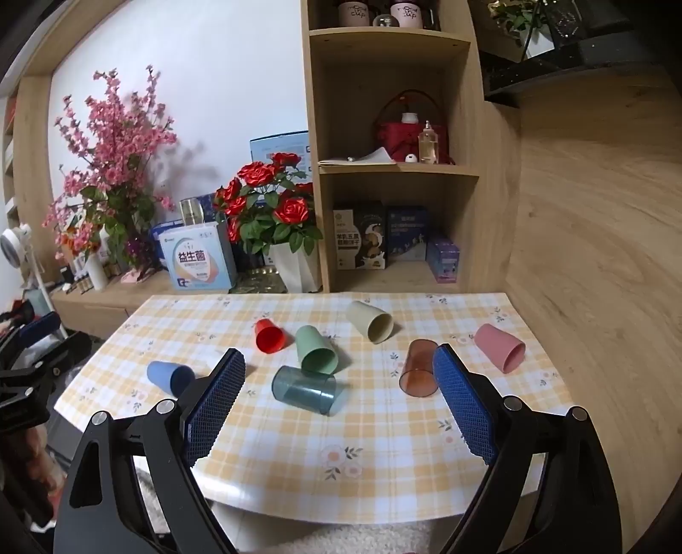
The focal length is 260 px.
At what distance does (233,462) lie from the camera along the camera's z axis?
318 millimetres

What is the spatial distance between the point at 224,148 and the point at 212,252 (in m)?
0.461

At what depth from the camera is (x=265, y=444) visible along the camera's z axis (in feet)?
1.161

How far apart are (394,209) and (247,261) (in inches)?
23.30

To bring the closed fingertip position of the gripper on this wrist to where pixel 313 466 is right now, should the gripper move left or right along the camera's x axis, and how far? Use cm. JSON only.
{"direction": "left", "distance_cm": 3.5}

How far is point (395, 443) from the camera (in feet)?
1.130

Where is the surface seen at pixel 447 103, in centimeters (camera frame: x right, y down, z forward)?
(36.3, -59.1, 66.1)

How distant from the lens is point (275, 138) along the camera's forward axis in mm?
822

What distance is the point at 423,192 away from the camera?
0.919 metres

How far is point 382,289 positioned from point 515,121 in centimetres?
64.4

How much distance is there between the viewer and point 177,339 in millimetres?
599

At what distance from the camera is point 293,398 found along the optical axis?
39.3 centimetres

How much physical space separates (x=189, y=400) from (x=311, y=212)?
0.630 meters

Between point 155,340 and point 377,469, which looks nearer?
point 377,469

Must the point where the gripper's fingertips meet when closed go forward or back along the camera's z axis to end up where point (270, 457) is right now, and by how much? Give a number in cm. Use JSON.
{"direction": "forward", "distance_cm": 20.3}

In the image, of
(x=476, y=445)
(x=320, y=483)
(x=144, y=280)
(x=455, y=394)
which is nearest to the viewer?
(x=476, y=445)

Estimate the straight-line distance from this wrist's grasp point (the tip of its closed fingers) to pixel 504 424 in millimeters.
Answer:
85

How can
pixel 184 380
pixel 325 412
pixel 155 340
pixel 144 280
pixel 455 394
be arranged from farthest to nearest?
pixel 144 280 → pixel 155 340 → pixel 184 380 → pixel 325 412 → pixel 455 394

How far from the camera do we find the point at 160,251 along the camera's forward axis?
1.066 metres

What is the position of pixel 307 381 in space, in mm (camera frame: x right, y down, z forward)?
(-46, 155, 397)

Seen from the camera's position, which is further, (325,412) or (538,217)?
(538,217)

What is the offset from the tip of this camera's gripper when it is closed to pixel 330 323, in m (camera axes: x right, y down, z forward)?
(-0.018, 0.061, 0.508)

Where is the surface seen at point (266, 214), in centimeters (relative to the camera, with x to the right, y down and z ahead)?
(-17.8, -17.4, 63.3)

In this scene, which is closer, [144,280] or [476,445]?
[476,445]

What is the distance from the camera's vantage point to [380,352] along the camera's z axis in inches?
21.13

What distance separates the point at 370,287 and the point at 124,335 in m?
0.813

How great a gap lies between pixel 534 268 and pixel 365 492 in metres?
0.612
